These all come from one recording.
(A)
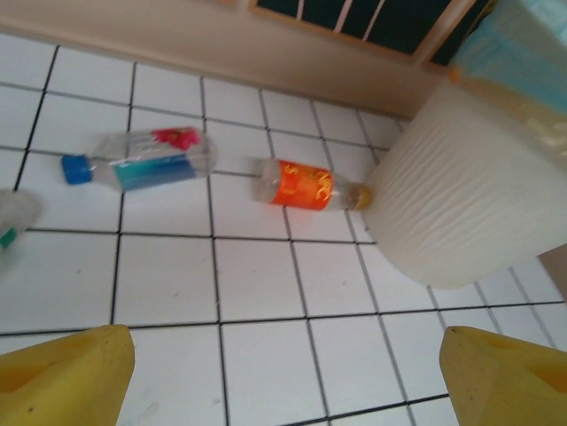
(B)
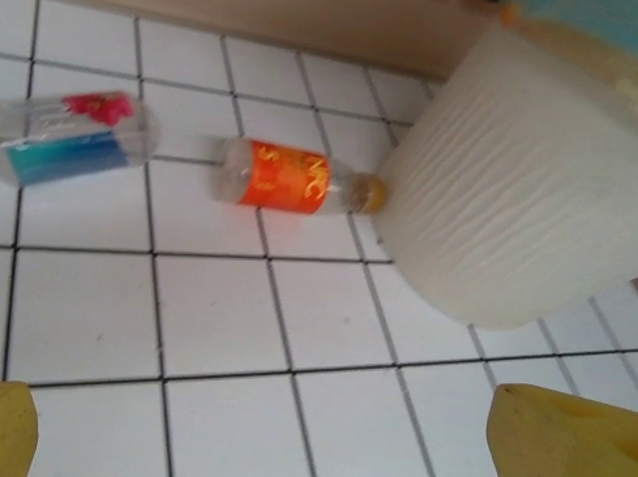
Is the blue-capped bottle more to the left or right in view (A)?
left
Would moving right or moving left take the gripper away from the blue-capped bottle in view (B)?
right
